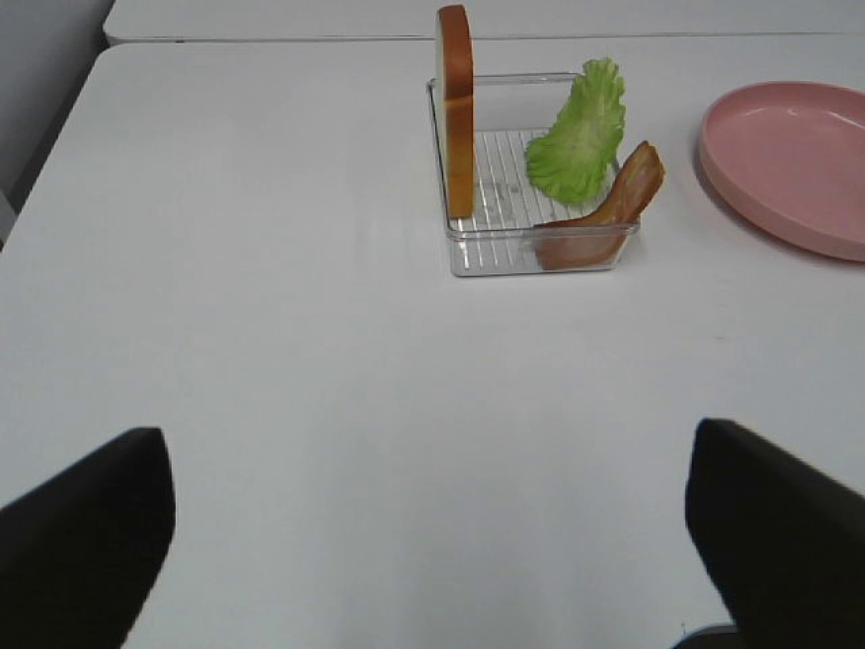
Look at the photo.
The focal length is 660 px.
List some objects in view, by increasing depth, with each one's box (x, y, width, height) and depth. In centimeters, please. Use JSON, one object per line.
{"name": "green lettuce", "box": [526, 58, 100, 146], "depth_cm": 54.5}
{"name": "pink plate", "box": [699, 82, 166, 179], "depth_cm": 57.4}

